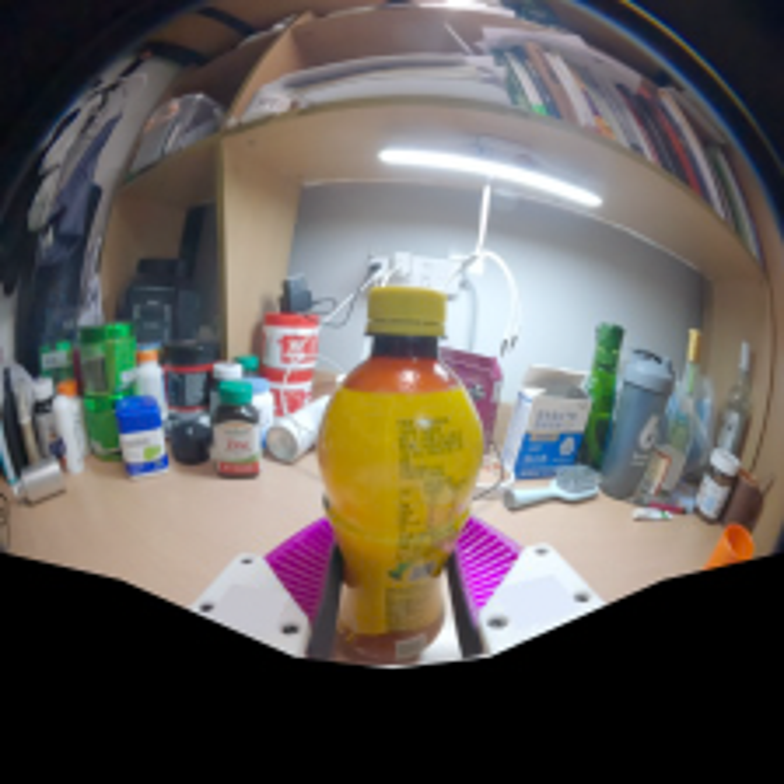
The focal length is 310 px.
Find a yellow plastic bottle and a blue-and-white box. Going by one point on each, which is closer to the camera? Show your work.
Yellow plastic bottle: at (400, 435), depth ≈ 7.4 cm
Blue-and-white box: at (544, 432), depth ≈ 39.2 cm
Depths: 7.4 < 39.2
Answer: yellow plastic bottle
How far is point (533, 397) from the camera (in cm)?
37.3
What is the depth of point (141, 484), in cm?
24.6
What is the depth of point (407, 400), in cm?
7.7
